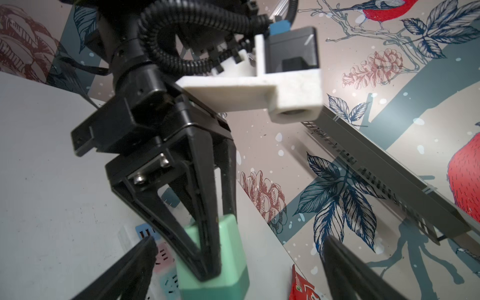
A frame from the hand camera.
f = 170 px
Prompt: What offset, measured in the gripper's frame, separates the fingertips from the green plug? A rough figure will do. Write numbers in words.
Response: Zero centimetres left, two centimetres down, one centimetre back.

